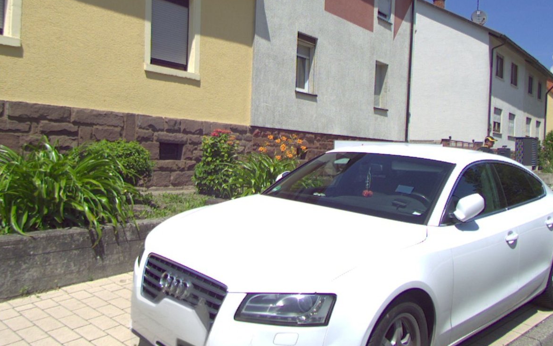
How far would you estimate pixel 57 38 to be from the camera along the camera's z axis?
6696mm

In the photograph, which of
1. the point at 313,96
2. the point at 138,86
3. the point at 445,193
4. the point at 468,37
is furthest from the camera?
the point at 468,37

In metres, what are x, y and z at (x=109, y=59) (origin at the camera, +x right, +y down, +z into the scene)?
(-2.79, -1.83, 7.49)

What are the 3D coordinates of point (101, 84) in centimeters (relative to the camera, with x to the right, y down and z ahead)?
(-289, -141, 738)

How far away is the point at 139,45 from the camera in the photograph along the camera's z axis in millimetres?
7936

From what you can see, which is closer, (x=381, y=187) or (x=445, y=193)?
(x=445, y=193)

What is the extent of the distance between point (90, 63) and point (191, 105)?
2.33 metres

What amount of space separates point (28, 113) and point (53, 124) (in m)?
0.39

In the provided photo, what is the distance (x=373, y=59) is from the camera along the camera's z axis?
48.8 feet

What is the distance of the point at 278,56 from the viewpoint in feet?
36.2

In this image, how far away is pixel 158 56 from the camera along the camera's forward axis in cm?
854

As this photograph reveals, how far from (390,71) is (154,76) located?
9.79 meters

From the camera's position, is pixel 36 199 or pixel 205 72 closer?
pixel 36 199

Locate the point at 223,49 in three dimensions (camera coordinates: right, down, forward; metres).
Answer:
(-1.12, -2.49, 9.63)

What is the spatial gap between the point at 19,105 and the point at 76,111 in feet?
2.94

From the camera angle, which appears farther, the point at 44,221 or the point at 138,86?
the point at 138,86

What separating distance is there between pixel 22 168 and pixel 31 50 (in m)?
2.73

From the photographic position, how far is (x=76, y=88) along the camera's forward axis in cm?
703

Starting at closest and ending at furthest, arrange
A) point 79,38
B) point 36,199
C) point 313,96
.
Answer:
point 36,199 → point 79,38 → point 313,96

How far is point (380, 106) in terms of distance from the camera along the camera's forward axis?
629 inches

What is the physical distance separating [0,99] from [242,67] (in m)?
5.30

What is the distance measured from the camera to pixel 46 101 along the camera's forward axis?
21.8 ft

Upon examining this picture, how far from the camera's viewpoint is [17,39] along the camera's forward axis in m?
6.20
